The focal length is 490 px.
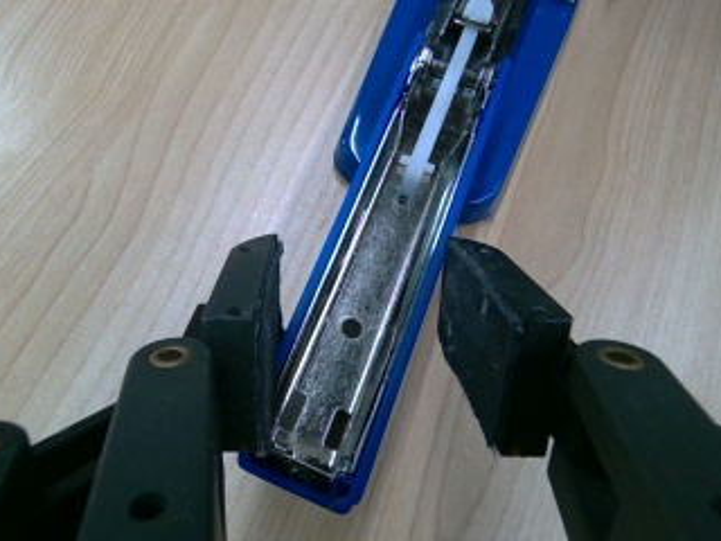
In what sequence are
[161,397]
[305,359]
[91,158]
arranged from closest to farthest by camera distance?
[161,397]
[305,359]
[91,158]

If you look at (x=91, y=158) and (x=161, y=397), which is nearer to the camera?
(x=161, y=397)

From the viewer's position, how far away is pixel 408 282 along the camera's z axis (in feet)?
0.360

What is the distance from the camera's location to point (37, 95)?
0.491ft

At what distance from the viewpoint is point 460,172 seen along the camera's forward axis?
134mm

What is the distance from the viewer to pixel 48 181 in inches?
5.51

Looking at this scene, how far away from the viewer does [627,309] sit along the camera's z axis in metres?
0.142

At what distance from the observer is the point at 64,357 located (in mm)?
123

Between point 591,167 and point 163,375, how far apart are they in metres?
0.142

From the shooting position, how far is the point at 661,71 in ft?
0.566

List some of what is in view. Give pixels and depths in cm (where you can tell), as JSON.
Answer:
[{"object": "stapler", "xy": [377, 280], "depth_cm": 10.9}, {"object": "white plastic strip", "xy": [449, 91]}]

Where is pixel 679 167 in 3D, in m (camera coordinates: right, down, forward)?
(0.097, -0.032, 0.159)

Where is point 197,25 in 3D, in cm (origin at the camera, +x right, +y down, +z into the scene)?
(-5.7, -8.5, 16.5)

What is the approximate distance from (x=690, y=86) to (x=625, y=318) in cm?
8.8

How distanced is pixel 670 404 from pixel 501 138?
0.097m

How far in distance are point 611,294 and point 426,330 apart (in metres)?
0.055

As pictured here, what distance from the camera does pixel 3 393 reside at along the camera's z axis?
11.9 centimetres

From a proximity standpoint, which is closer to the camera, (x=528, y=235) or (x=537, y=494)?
(x=537, y=494)
